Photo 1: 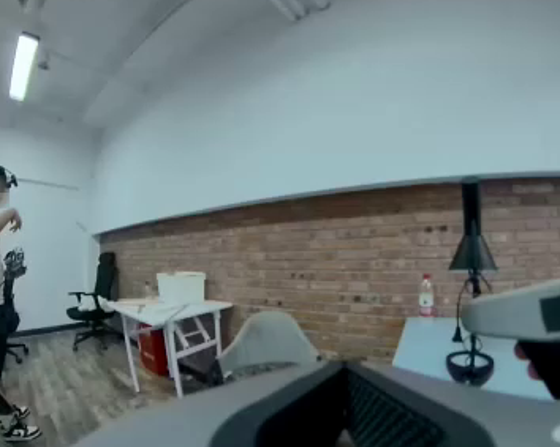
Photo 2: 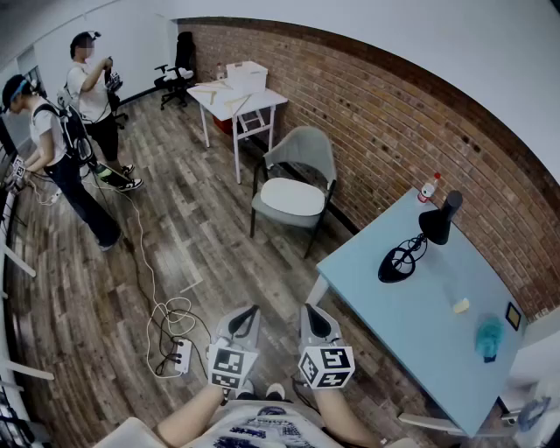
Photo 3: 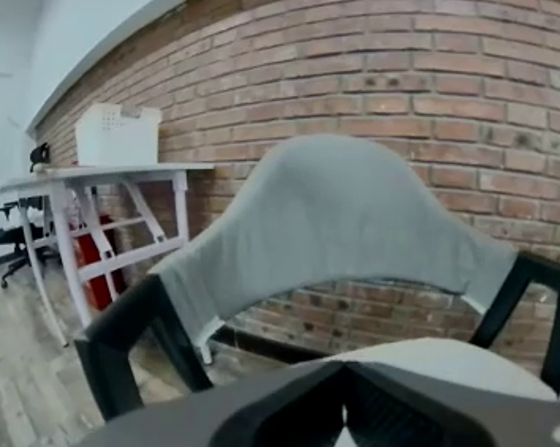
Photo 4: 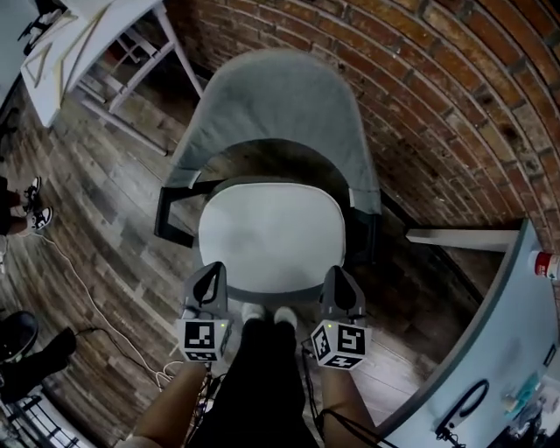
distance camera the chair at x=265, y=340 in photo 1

1.19 m

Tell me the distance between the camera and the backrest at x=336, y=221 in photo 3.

0.41 m

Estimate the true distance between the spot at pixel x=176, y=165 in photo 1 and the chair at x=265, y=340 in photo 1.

1.62 m

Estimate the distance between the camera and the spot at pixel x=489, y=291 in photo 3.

0.27 m

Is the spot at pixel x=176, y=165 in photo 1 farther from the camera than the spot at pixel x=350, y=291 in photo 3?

yes

